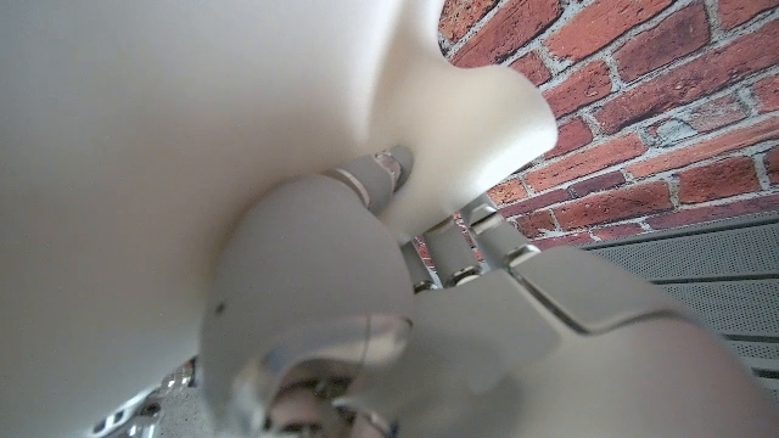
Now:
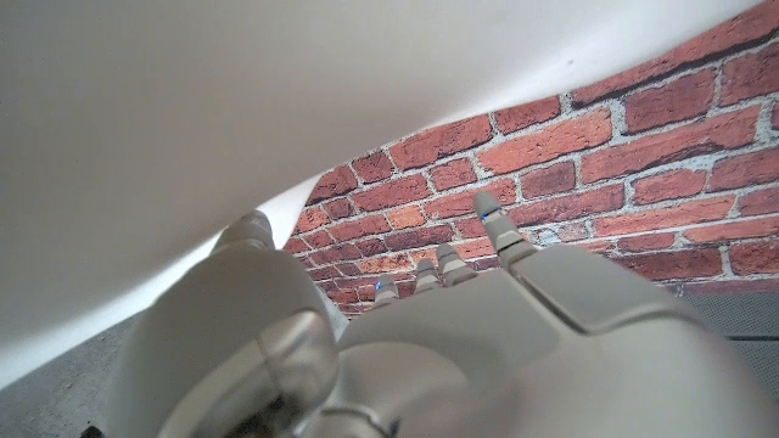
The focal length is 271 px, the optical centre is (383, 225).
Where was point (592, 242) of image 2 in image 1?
[757, 124]
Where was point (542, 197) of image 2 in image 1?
[653, 73]
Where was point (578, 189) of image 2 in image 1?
[717, 41]
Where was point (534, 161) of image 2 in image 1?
[633, 22]
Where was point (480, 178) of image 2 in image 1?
[555, 72]
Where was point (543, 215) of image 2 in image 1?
[660, 100]
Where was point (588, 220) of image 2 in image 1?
[744, 88]
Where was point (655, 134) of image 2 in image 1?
out of view
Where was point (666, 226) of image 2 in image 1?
out of view
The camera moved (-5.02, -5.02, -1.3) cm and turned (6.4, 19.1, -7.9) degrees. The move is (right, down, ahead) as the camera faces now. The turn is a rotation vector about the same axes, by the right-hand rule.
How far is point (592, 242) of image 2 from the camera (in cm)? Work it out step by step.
Same point in image 1: (757, 124)
Lens distortion: small, but non-square pixels can throw off triangulation
Depth ≈ 54.4 cm
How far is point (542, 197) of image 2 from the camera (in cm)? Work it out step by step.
Same point in image 1: (653, 73)
Lens distortion: small, but non-square pixels can throw off triangulation
Depth ≈ 50.0 cm
